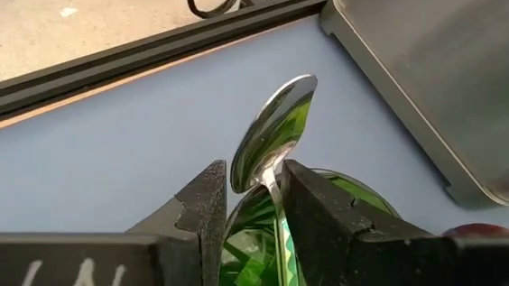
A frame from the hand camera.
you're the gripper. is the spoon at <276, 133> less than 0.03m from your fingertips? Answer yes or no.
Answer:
Yes.
